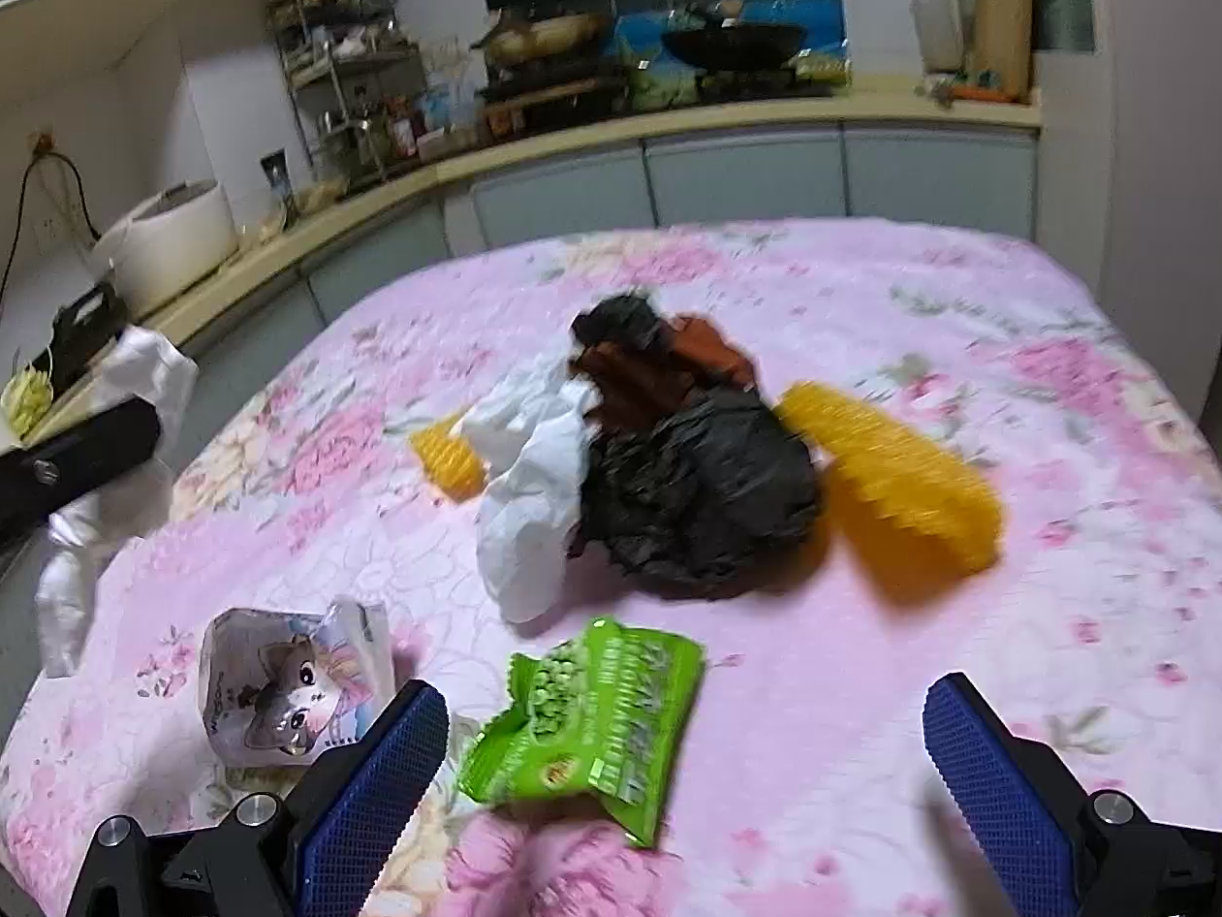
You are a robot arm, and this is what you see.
- Seen from the camera, in which direction would pushing the cartoon wrapper sideways first bring it nearer to the green snack packet near (595, 729): right or left?
- Right
- Suppose the arm on whichever side of the frame is closer handles the cartoon wrapper. Is that the right-side arm?
- No
